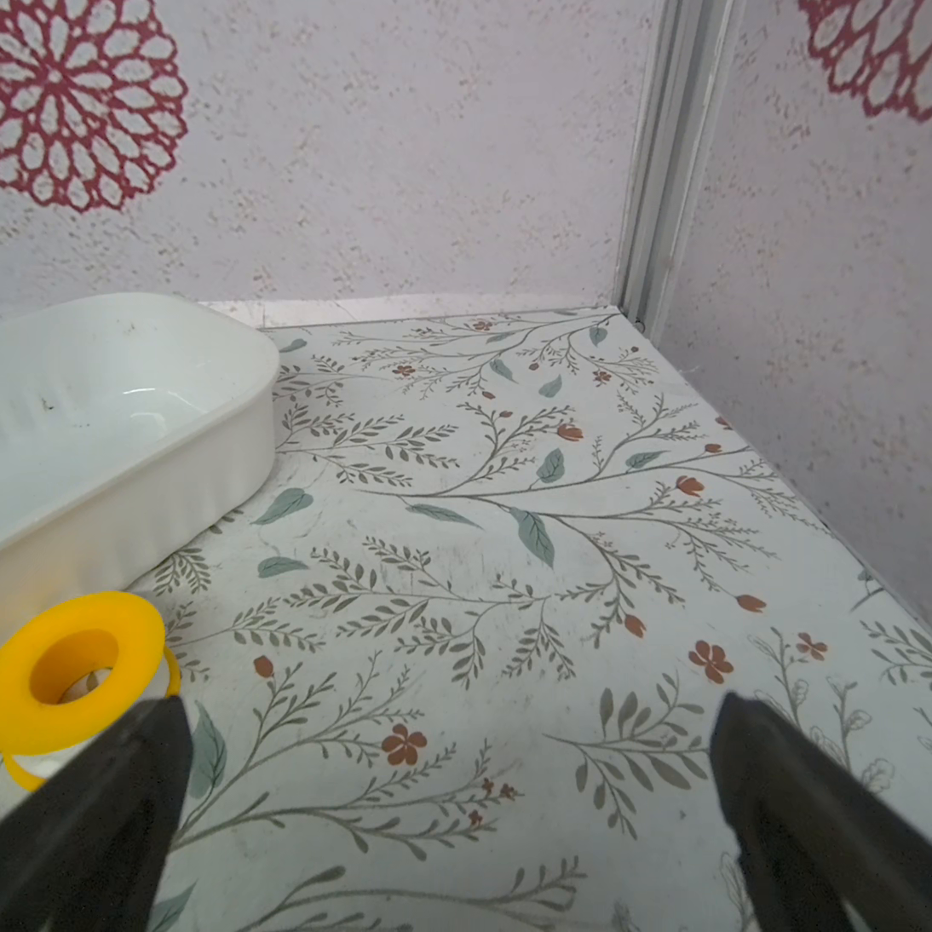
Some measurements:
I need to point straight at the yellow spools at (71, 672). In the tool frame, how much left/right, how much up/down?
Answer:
0.143 m to the left; 0.091 m down.
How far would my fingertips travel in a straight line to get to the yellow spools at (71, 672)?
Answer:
0.191 m.
